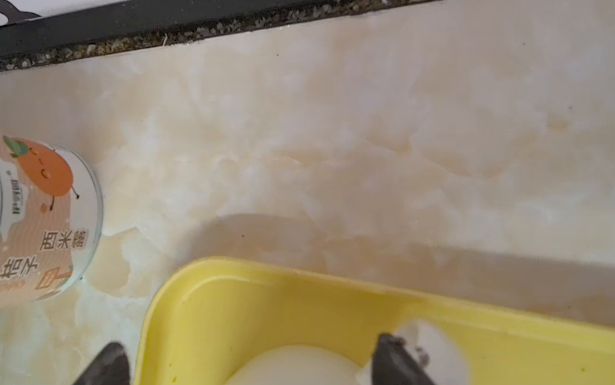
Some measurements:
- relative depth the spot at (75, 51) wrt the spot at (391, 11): 3.8 centimetres.
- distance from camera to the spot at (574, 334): 16.0 centimetres.
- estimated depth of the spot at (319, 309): 17.1 centimetres.
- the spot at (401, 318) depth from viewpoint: 16.7 centimetres.
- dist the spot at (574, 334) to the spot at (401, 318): 5.5 centimetres.
